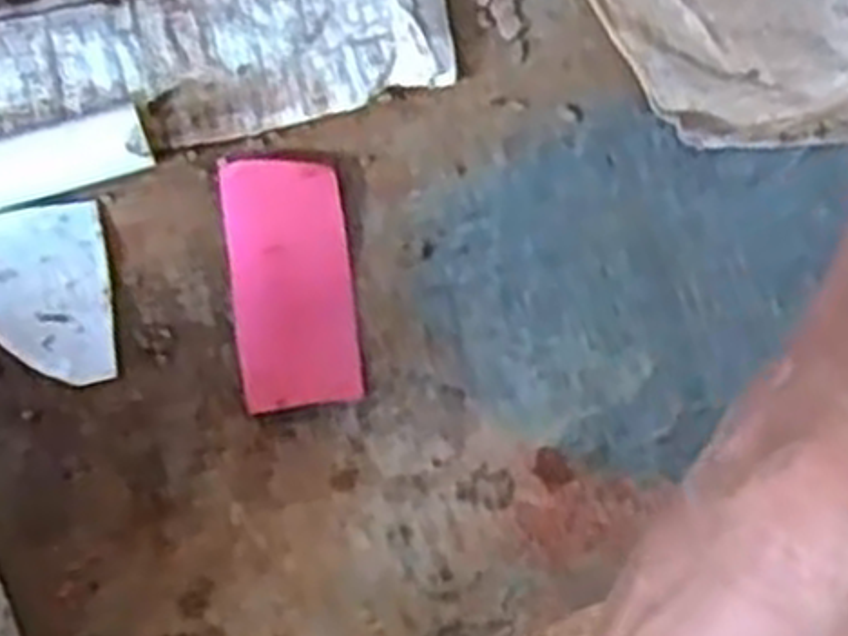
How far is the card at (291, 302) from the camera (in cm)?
52.9
